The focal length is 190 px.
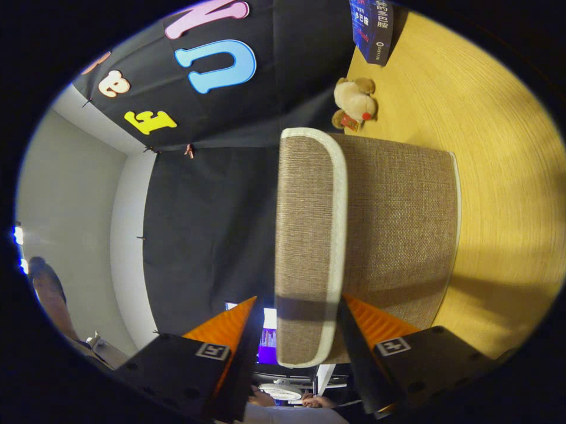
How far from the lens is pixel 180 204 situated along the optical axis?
1.241 metres

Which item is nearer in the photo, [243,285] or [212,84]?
[212,84]

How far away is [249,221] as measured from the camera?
108.1 centimetres

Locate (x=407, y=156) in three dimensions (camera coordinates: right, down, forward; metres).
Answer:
(0.101, -0.055, 0.130)

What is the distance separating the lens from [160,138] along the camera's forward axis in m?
1.148

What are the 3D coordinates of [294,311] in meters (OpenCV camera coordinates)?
(0.007, 0.082, 0.122)

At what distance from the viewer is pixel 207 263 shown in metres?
1.117

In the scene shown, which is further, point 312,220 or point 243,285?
point 243,285

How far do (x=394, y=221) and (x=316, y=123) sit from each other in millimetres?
939

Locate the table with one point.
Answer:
(507, 176)

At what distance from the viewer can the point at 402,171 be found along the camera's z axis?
0.427ft

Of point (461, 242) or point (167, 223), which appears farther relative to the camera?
point (167, 223)

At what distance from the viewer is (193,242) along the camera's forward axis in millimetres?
1166

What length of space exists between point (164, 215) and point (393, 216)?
1.494 metres

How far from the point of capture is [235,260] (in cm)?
107.2

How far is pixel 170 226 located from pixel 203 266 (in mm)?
426

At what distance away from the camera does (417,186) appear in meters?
0.130

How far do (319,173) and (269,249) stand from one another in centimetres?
94.4

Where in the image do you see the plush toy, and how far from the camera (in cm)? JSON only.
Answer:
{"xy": [354, 101], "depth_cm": 33.6}
